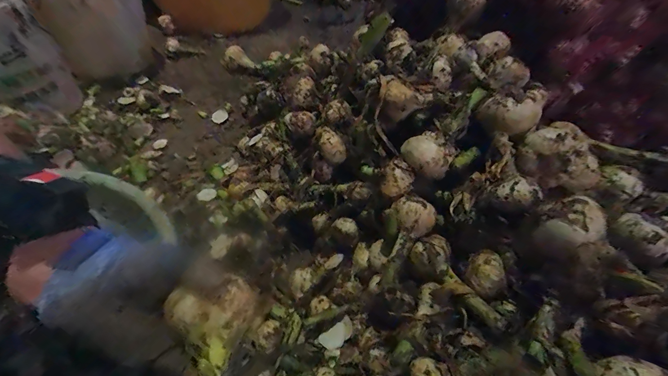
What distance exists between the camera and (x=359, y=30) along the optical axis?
53.9 centimetres

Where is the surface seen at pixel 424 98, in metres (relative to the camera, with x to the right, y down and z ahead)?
(0.114, -0.113, 0.401)

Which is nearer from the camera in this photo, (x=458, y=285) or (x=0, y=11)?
(x=458, y=285)

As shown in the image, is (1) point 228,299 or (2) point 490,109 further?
(2) point 490,109

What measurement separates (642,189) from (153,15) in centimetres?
133.1

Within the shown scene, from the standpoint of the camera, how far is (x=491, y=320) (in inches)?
12.56

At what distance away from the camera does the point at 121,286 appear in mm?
227

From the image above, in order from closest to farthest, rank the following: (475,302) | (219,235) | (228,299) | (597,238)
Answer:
(228,299) → (597,238) → (475,302) → (219,235)

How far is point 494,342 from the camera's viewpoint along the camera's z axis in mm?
313

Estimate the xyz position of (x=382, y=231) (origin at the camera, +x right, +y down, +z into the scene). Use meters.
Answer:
(0.068, 0.061, 0.446)

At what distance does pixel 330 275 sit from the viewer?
458mm

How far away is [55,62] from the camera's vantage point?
653mm

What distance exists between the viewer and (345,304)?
0.430m

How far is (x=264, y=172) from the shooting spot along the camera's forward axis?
0.586 meters

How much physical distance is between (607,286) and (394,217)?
0.642ft

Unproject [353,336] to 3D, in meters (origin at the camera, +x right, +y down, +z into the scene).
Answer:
(0.024, 0.189, 0.406)

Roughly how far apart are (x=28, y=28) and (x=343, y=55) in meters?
0.589

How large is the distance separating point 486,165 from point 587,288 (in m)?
0.143

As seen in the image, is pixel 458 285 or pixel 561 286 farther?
pixel 458 285

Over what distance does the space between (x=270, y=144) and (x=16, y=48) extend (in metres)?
0.497

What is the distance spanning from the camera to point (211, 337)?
0.743ft

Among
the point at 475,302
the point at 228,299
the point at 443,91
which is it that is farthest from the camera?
the point at 443,91

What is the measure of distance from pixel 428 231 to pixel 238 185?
0.360 metres
